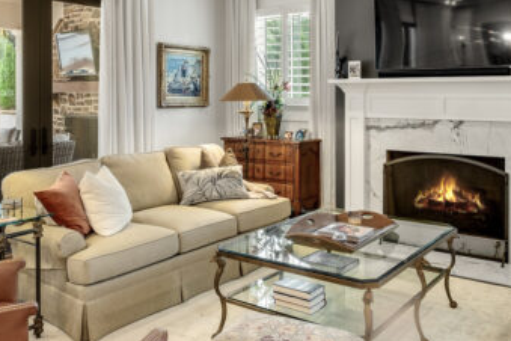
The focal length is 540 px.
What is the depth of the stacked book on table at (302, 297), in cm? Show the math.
Edge pixels: (272, 290), (326, 299)
True size: about 27.1 cm
Size in the image = sqrt((326 - 272)^2 + (299 - 290)^2) = 55 px
Depth = focal length * true size / size in the image = 540 * 27.1 / 55 = 266.1 cm
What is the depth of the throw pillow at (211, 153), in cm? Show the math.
Edge pixels: (212, 143), (212, 167)
True size: about 21.5 cm
Size in the image = 167 - 143 = 24 px
Depth = focal length * true size / size in the image = 540 * 21.5 / 24 = 483.8 cm
